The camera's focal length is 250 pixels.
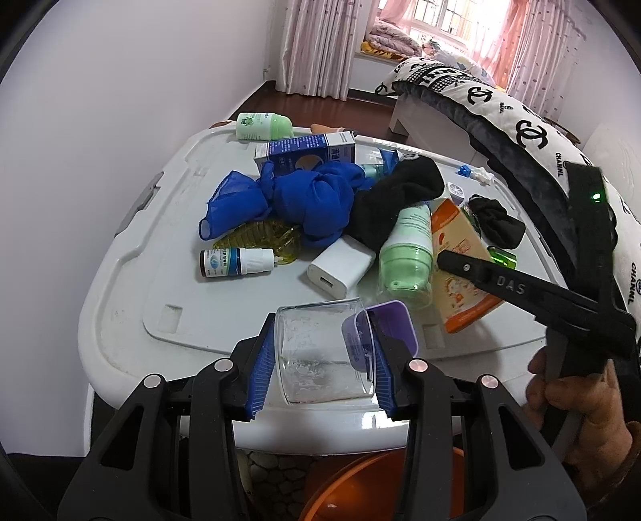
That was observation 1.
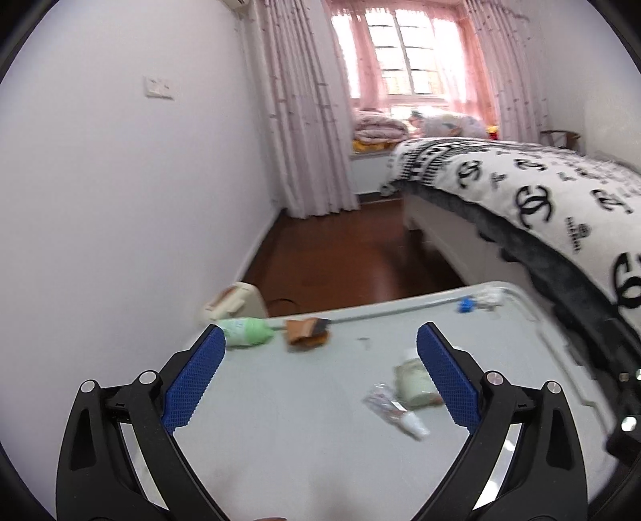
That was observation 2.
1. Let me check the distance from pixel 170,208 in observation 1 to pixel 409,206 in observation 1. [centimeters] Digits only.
26
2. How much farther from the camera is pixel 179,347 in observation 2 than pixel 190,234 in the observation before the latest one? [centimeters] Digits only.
42
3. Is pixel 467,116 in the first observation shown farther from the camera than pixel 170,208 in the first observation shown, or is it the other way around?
pixel 467,116 in the first observation shown
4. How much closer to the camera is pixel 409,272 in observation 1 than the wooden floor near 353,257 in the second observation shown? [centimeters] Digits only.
125
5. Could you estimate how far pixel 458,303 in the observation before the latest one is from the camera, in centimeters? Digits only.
17
